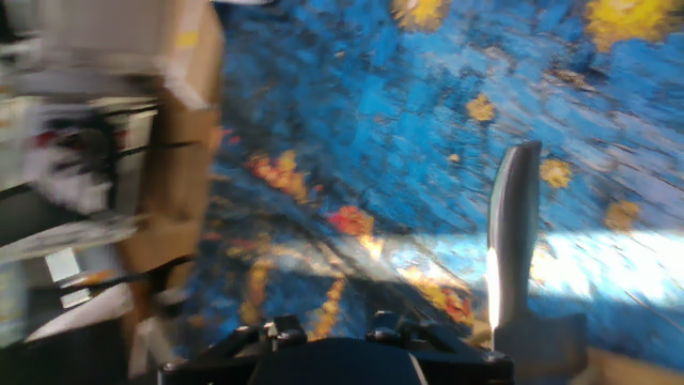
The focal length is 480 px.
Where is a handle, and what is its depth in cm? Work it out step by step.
Position in the image: (514, 202)
Opposite edges: (510, 320), (515, 145)
Apparent size = √((515 - 510)² + (320 - 145)²) = 175 px
Real size ≈ 11.4 cm
Distance = focal length × real size / apparent size = 480 × 11.4 / 175 = 31.3 cm
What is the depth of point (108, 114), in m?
2.686
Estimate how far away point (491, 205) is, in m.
0.318
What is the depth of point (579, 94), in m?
0.346
